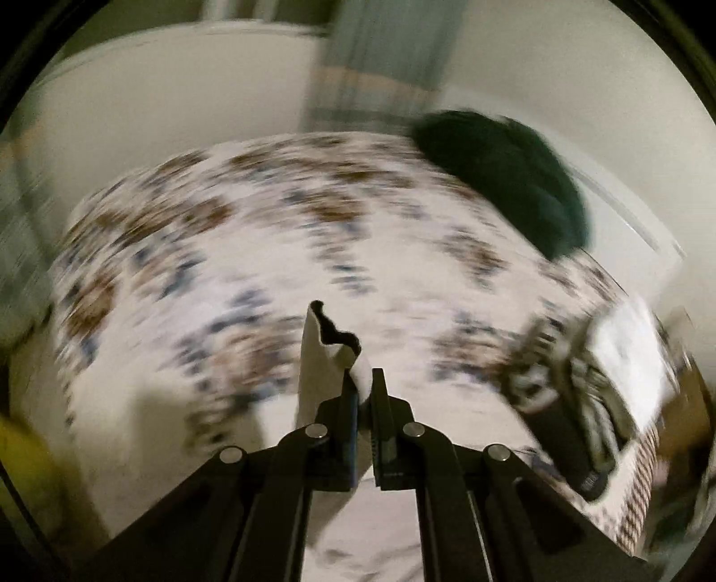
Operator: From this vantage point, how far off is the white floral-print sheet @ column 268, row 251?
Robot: It's roughly 44.5 cm from the lens.
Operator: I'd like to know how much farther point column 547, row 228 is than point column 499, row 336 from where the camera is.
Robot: It's 29.1 cm deeper.
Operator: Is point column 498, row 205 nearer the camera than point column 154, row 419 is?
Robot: nope
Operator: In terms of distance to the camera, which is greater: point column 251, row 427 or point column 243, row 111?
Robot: Looks like point column 243, row 111.
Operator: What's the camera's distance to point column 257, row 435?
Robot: 26.1 cm, roughly.
